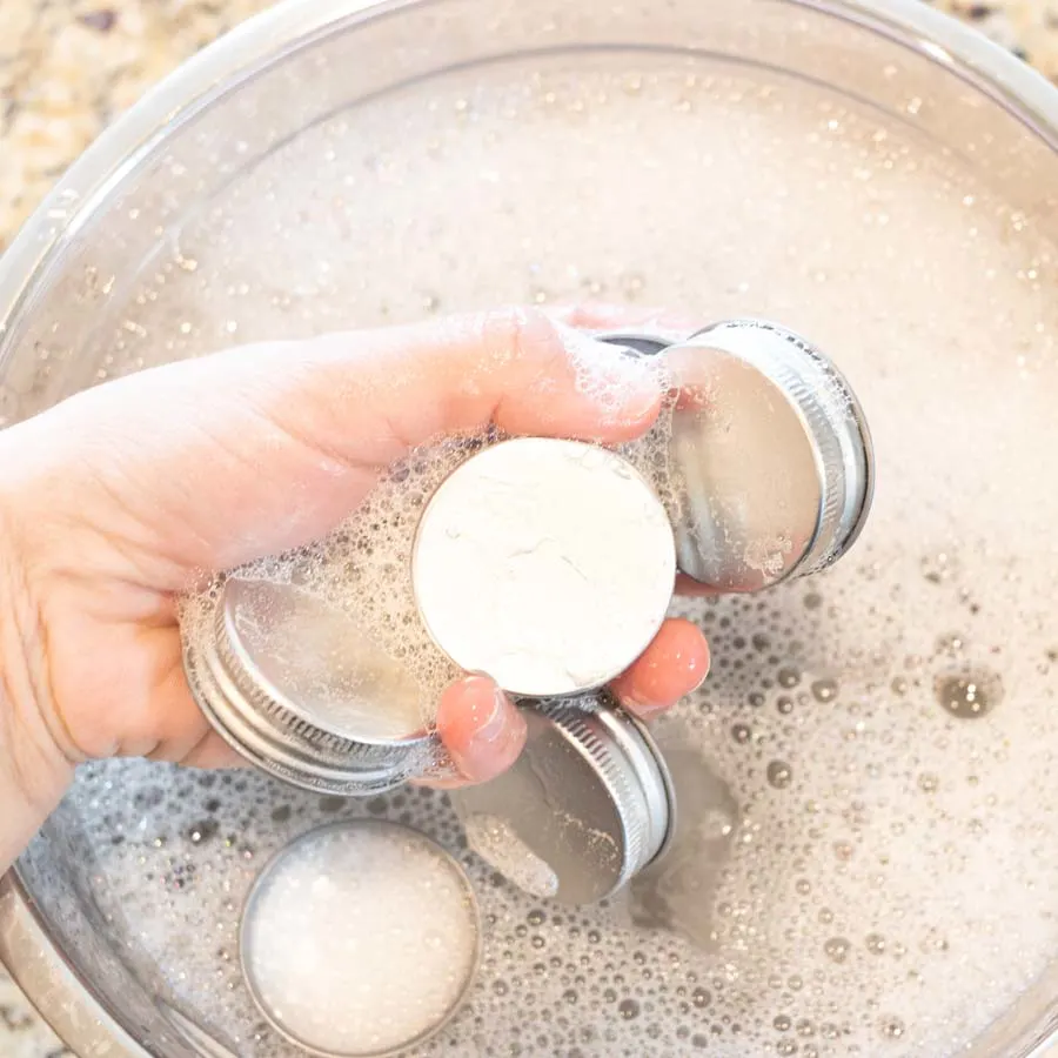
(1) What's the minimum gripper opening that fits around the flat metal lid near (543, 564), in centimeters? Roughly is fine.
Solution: 5 cm.
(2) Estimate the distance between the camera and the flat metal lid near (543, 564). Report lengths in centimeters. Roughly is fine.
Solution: 32 cm.
